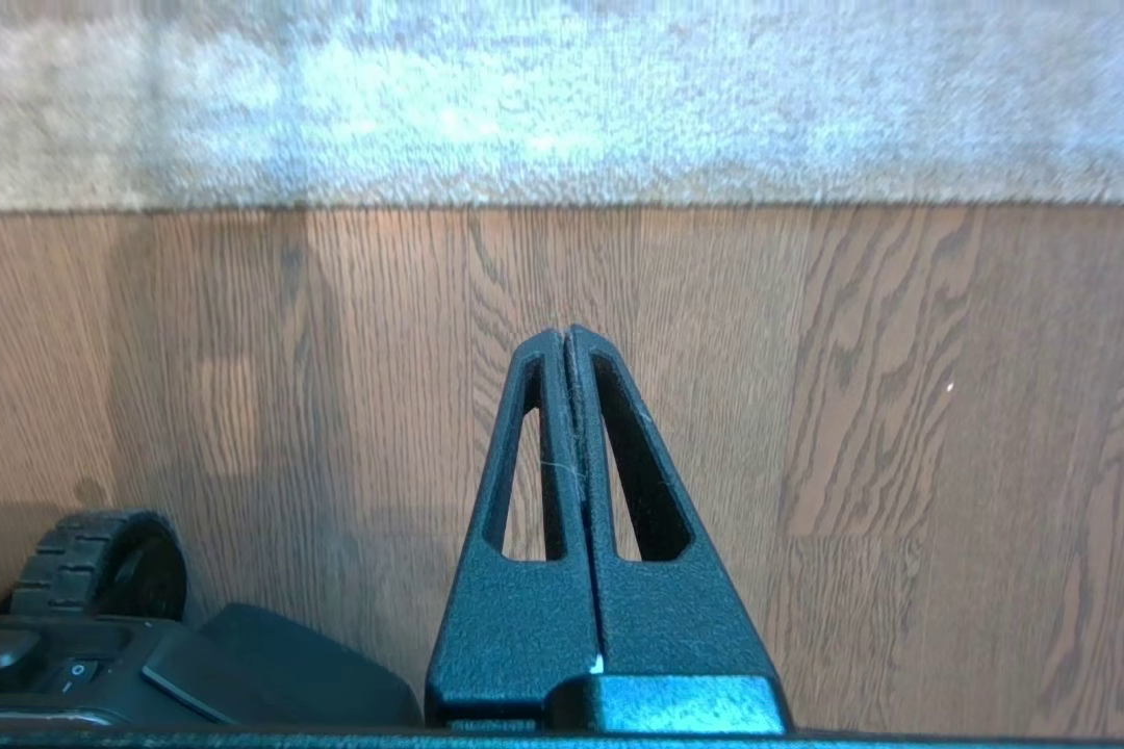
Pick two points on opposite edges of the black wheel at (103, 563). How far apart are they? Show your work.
Physical size ≈ 11.6 cm
Edge pixels: (28, 561), (185, 566)
Size in the image = sqrt((185 - 28)^2 + (566 - 561)^2) = 157 px
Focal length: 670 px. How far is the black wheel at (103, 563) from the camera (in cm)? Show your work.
Depth = focal length * physical size / size in the image = 670 * 11.6 / 157 = 49.5 cm
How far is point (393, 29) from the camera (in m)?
0.449
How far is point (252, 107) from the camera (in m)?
0.466
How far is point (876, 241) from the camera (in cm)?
48.5
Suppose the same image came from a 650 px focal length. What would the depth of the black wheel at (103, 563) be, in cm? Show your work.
Depth = focal length * physical size / size in the image = 650 * 11.6 / 157 = 48.0 cm
